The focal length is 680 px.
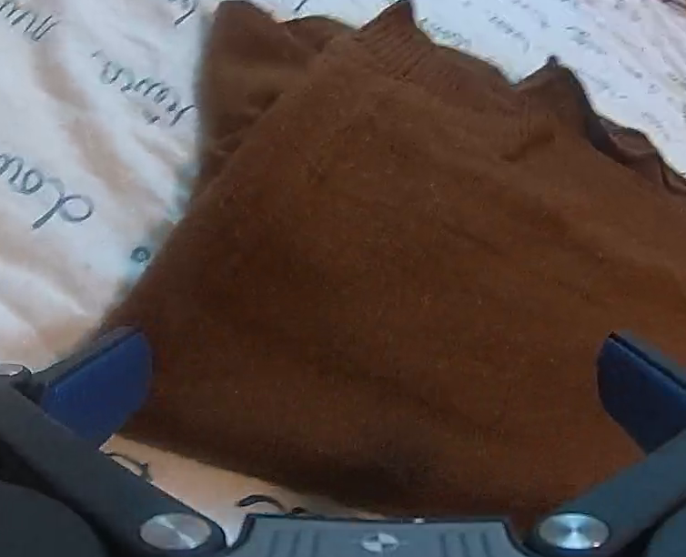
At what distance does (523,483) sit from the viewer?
19.0 cm

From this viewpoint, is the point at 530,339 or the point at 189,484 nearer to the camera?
the point at 189,484

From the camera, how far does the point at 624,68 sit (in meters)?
0.524

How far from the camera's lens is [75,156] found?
0.634ft

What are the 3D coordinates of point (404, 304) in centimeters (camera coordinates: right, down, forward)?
(1.9, 0.8, 21.6)

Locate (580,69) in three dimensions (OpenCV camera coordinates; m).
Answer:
(0.178, -0.153, 0.471)

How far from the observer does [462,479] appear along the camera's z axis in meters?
0.183

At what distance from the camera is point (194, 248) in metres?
0.184

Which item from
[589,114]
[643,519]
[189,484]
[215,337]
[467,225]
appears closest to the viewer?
[643,519]

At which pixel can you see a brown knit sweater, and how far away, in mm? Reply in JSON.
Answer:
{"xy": [431, 240], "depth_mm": 242}

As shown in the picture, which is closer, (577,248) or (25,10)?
(25,10)

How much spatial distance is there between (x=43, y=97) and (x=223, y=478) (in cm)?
13.2

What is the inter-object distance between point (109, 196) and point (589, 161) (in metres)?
0.261

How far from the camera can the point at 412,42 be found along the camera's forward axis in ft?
1.073

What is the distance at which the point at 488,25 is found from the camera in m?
0.435

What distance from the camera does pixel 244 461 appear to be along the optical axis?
0.535 feet

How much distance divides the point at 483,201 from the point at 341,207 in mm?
72
